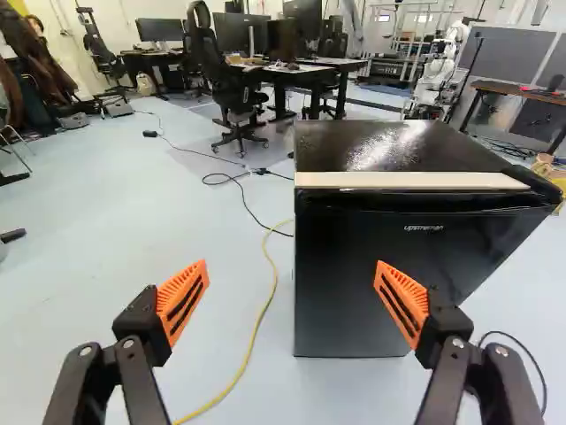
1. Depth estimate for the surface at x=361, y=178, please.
0.39 metres from the camera.
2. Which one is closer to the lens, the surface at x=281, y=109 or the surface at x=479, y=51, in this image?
It looks like the surface at x=479, y=51 is nearer.
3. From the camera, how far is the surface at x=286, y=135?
It's 2.75 metres away.
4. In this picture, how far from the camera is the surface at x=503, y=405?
Close to 0.08 metres.
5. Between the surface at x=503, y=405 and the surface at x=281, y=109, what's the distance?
My estimate is 3.72 metres.
